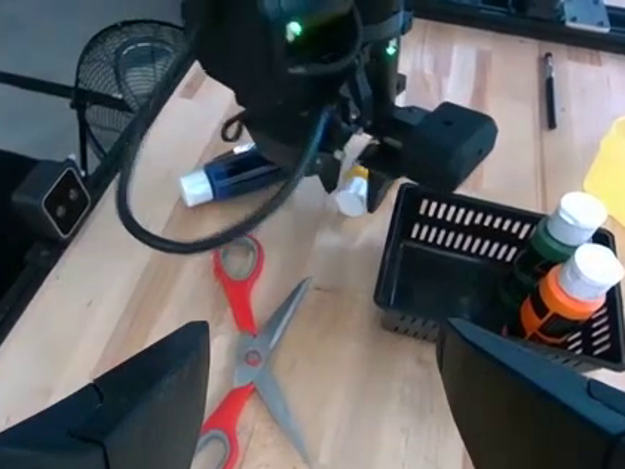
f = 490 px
> Suppose the red-handled scissors at (254, 377) is dragged straight away from the orange bottle at (567, 297). Which way does it move in the camera's view, left or right?
A) right B) left
B
> If the red-handled scissors at (254, 377) were turned to face the white cap at (594, 272), would it be facing to the right or left in the photo?
A) right B) left
A
> To keep a napkin apart from the white cap at (594, 272), which side of the photo, right or left, should it be placed on?
A) right B) left
B
> To centre the orange bottle at (567, 297), which direction would be counterproductive to pan, right or left?
A) left B) right
A
> Discarding the one that sits higher in the picture, which of the red-handled scissors at (254, 377) or the orange bottle at (567, 297) is kept?
A) the red-handled scissors B) the orange bottle
A
